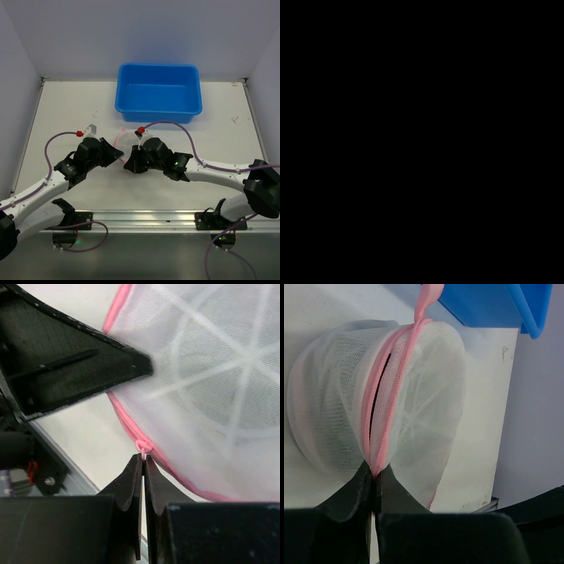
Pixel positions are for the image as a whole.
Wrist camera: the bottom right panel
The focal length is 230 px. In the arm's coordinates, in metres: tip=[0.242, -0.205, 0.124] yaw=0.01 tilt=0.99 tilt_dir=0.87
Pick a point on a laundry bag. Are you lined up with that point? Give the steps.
Laundry bag: pixel (330, 400)
Where the gripper would land if it went straight down: (358, 456)
Offset right in the picture ≈ -0.013 m
Offset up in the picture ≈ 0.039 m
Picture right, in the arm's axes = (cos(yaw), sin(yaw)) = (cos(0.01), sin(0.01)) = (1.000, 0.010)
Picture up, in the arm's axes = (-sin(yaw), cos(yaw)) = (-0.010, 1.000)
Move = offset right × picture right + offset up × picture up = -0.013 × (1.000, 0.010) + 0.039 × (-0.010, 1.000) = (-0.013, 0.039) m
Target = tip + move = (0.242, -0.205) + (-0.013, 0.039) = (0.229, -0.166) m
Length of the move = √((-0.013)² + 0.039²) = 0.041 m
Lined up (within 0.02 m)? 0.041 ≥ 0.02, so no
